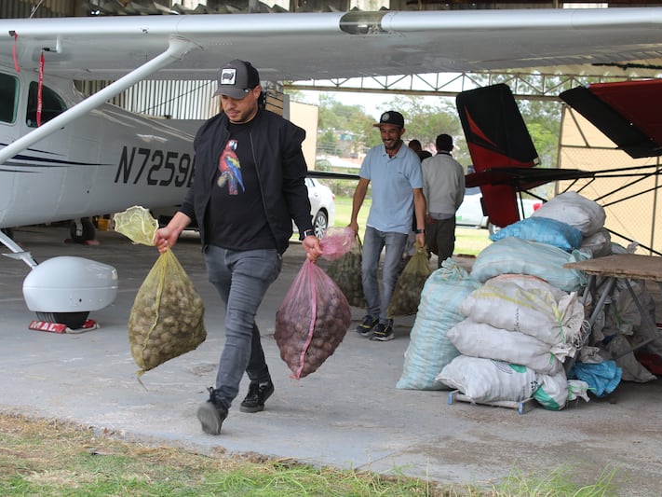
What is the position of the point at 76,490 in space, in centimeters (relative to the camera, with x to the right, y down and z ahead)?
(-94, 89, 320)

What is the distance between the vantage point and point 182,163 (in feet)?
38.0

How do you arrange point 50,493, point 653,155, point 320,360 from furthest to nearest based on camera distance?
point 653,155, point 320,360, point 50,493

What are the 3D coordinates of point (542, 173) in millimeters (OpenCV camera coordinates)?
(1899, -669, 7737)

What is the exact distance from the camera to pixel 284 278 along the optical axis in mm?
11556

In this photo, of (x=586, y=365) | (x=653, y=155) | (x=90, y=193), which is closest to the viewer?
(x=586, y=365)

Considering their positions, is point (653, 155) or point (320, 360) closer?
point (320, 360)

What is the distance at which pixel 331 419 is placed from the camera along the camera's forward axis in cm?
451

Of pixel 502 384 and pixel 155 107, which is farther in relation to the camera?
pixel 155 107

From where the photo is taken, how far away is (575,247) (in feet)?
19.4

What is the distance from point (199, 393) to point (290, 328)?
2.84 feet

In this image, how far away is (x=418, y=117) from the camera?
52.6 meters

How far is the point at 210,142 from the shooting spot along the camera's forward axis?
4.26 m

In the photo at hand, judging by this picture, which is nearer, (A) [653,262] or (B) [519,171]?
(A) [653,262]

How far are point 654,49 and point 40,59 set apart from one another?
5171 millimetres

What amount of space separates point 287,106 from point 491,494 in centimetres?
1332

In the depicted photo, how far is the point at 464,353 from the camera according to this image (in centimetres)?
513

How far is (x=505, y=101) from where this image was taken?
334 inches

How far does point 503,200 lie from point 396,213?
1.90 meters

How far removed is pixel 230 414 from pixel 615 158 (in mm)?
18222

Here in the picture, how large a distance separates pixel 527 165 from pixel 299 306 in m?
4.71

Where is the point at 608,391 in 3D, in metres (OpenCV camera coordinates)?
(1.69, 0.87, 5.25)

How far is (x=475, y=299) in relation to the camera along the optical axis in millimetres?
5110
